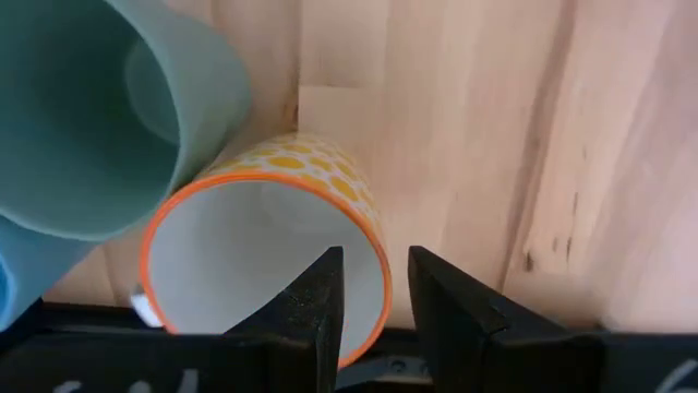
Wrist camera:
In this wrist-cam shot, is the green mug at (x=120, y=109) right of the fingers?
no
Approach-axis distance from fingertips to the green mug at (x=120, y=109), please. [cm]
9.3
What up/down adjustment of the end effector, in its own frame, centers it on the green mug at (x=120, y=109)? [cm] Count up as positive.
3.4
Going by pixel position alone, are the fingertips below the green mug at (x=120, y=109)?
yes
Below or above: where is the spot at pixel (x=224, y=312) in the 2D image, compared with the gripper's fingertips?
below
